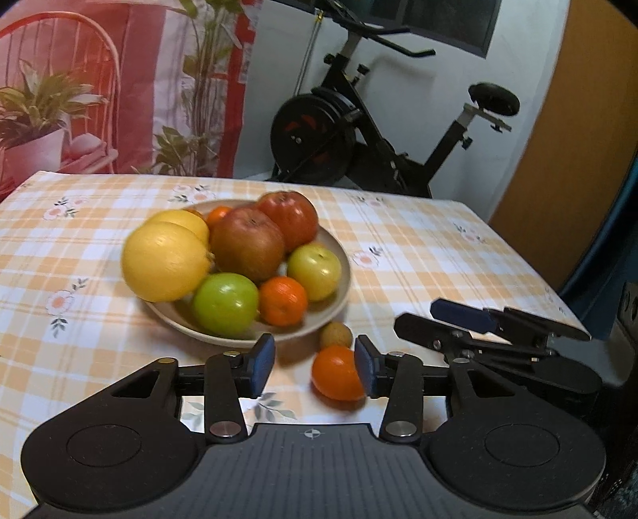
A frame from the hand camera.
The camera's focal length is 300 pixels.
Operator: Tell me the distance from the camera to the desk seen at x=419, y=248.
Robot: approx. 386 mm
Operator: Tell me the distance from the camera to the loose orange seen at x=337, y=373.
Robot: approx. 181 mm
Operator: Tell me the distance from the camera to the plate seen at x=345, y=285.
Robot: approx. 258 mm
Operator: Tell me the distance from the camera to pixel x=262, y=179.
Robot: approx. 1582 mm
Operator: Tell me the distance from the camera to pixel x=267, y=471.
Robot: approx. 47 mm
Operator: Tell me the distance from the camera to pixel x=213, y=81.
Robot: approx. 712 mm
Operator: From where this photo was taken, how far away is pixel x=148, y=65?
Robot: approx. 494 mm
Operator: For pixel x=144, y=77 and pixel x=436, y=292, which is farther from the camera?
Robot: pixel x=144, y=77
